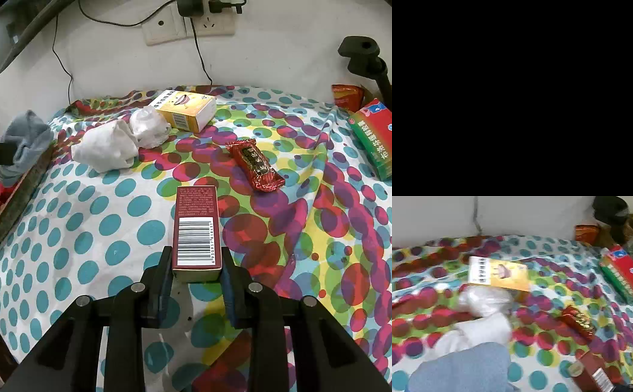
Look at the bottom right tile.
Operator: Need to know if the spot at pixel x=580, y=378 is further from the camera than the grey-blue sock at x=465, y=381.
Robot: yes
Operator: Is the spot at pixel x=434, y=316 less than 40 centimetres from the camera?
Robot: yes
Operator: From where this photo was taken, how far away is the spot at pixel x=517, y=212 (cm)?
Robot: 39 centimetres
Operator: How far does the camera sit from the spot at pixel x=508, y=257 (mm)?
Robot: 374 millimetres
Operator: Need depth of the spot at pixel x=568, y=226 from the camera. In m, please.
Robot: 0.46 metres
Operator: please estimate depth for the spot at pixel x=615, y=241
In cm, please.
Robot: 48 centimetres
